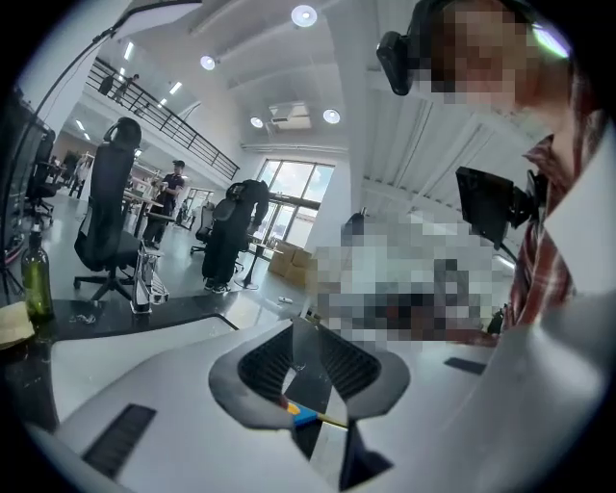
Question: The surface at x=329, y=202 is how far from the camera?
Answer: Its depth is about 4.98 metres.

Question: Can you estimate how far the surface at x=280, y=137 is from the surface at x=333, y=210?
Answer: 4.22 metres

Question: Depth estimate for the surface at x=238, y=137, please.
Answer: Depth: 5.60 metres.

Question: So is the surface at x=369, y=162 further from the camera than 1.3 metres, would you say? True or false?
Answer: True

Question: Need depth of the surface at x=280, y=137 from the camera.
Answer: It's roughly 5.48 metres from the lens.

